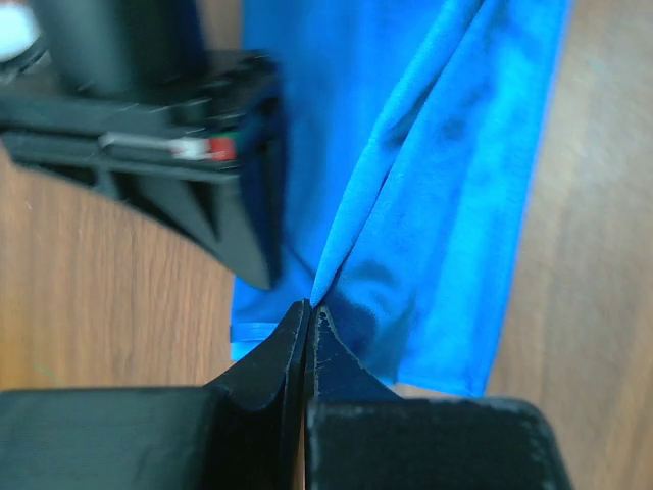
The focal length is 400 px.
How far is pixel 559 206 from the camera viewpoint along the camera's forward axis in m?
0.174

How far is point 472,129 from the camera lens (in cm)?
17.2

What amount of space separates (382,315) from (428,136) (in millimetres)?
81

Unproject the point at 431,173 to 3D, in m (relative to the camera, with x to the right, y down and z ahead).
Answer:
(0.042, -0.032, 0.171)

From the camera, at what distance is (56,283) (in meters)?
0.265

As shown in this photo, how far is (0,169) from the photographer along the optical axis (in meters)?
0.274

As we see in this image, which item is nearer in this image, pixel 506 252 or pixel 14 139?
pixel 14 139

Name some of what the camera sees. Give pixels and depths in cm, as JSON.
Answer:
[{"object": "napkin", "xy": [429, 184], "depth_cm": 17.2}]

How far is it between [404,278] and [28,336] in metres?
0.269

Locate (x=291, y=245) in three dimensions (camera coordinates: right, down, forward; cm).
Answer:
(-2.2, -0.1, 20.7)

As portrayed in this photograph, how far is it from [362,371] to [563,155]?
0.145 meters

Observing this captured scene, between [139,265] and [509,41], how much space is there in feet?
0.756

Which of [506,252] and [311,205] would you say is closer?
[506,252]

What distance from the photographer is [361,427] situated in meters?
0.032

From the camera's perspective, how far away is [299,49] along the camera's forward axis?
0.649 ft

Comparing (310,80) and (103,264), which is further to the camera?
(103,264)

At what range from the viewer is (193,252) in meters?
0.231

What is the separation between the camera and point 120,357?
25.2 cm
